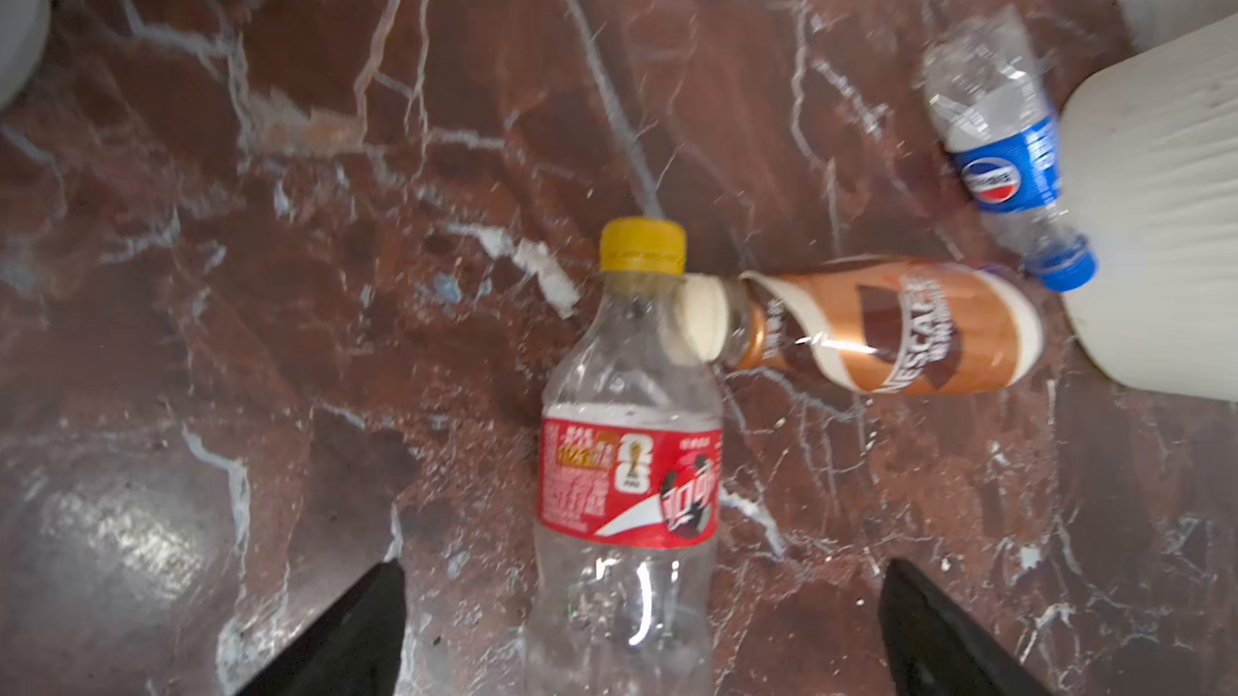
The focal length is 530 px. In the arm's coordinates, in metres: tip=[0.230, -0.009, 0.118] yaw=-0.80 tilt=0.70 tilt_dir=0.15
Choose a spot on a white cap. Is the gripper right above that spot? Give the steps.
White cap: pixel (703, 295)
Spot straight below the gripper: (499, 466)
Gap right in the image: about 0.067 m
Gap up in the image: about 0.059 m
Image right, in the arm's axes = (cos(yaw), sin(yaw)) = (cos(-0.80), sin(-0.80)) = (0.697, -0.717)
Image up, in the arm's axes = (-sin(yaw), cos(yaw)) = (0.717, 0.697)
Move = gap right * image right + gap up * image up = 0.067 * (0.697, -0.717) + 0.059 * (0.717, 0.697) = (0.089, -0.007) m
Target = tip + move = (0.230, -0.009) + (0.089, -0.007) = (0.319, -0.016) m
Distance to move = sqrt(0.089^2 + (-0.007)^2) = 0.089 m
Lined up (within 0.02 m)? 0.089 >= 0.02, so no
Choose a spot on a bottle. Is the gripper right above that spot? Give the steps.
Bottle: pixel (630, 473)
Spot straight below the gripper: (499, 466)
Gap right in the image: about 0.025 m
Gap up in the image: about 0.007 m
Image right, in the arm's axes = (cos(yaw), sin(yaw)) = (cos(-0.80), sin(-0.80)) = (0.697, -0.717)
Image up, in the arm's axes = (-sin(yaw), cos(yaw)) = (0.717, 0.697)
Move = gap right * image right + gap up * image up = 0.025 * (0.697, -0.717) + 0.007 * (0.717, 0.697) = (0.022, -0.013) m
Target = tip + move = (0.230, -0.009) + (0.022, -0.013) = (0.252, -0.022) m
Distance to move = sqrt(0.022^2 + (-0.013)^2) = 0.026 m
Lined up (within 0.02 m)? 0.026 >= 0.02, so no
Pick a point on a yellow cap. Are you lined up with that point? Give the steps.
Yellow cap: pixel (640, 242)
Spot straight below the gripper: (499, 466)
Gap right in the image: about 0.034 m
Gap up in the image: about 0.073 m
Image right, in the arm's axes = (cos(yaw), sin(yaw)) = (cos(-0.80), sin(-0.80)) = (0.697, -0.717)
Image up, in the arm's axes = (-sin(yaw), cos(yaw)) = (0.717, 0.697)
Move = gap right * image right + gap up * image up = 0.034 * (0.697, -0.717) + 0.073 * (0.717, 0.697) = (0.076, 0.027) m
Target = tip + move = (0.230, -0.009) + (0.076, 0.027) = (0.306, 0.018) m
Distance to move = sqrt(0.076^2 + 0.027^2) = 0.081 m
Lined up (within 0.02 m)? 0.081 >= 0.02, so no
